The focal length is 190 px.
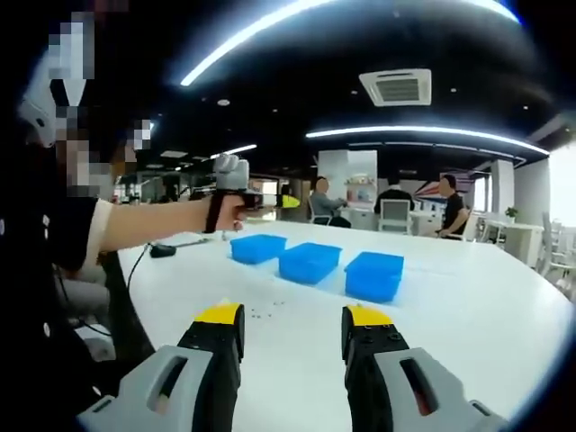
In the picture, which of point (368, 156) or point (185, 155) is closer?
point (368, 156)

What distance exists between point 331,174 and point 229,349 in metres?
4.581

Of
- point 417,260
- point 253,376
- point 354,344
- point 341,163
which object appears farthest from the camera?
point 341,163

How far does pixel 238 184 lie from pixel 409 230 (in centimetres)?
266.5

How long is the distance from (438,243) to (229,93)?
3204 millimetres

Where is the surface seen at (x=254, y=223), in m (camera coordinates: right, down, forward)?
(-0.265, 0.038, 1.316)

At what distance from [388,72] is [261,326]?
2455mm

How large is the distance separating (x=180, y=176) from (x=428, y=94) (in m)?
5.713

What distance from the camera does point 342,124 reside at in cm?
345.3

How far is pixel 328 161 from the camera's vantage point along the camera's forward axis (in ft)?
14.573

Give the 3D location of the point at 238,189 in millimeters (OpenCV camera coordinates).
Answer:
(-105, -56, 357)

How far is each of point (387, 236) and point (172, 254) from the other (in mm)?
1028

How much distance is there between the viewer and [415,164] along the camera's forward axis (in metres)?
4.097

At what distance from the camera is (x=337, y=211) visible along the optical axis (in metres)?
3.113

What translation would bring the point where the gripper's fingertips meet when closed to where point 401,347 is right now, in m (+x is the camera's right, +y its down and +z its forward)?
(0.034, -0.002, -0.073)

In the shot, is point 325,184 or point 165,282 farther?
point 325,184

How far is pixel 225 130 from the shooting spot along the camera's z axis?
12.652 feet

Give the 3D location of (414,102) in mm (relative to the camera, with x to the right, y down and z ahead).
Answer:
(1725, -1640, 1896)

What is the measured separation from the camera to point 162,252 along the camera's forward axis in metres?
0.513

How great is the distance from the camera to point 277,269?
0.503m

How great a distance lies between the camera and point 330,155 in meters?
4.417

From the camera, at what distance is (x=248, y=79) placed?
2.110 metres

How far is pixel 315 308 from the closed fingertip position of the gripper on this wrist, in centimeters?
22.1

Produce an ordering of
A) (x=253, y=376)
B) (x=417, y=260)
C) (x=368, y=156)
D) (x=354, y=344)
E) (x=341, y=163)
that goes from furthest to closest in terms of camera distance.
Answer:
(x=341, y=163) > (x=368, y=156) > (x=417, y=260) > (x=253, y=376) > (x=354, y=344)

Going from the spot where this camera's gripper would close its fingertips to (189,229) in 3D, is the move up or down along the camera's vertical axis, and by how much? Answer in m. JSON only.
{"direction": "up", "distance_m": 0.035}

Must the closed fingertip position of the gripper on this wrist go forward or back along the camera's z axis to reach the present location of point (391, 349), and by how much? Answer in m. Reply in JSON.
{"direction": "back", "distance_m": 0.072}
